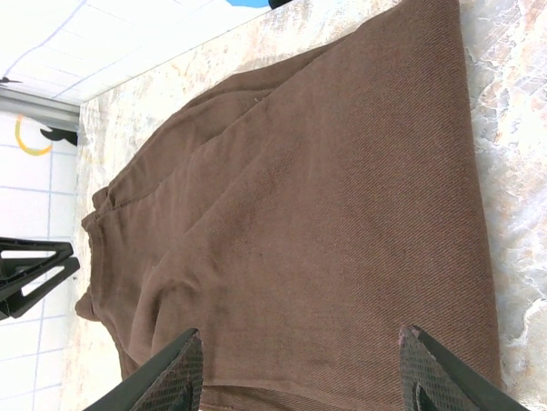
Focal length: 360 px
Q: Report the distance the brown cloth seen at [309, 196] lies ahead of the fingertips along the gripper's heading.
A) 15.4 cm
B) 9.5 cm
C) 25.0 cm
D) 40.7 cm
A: A
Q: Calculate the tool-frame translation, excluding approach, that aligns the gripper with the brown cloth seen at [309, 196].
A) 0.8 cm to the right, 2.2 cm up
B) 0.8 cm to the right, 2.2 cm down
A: B
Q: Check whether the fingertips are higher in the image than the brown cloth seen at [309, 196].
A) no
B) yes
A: A
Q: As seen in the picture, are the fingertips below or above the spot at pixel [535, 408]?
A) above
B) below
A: A
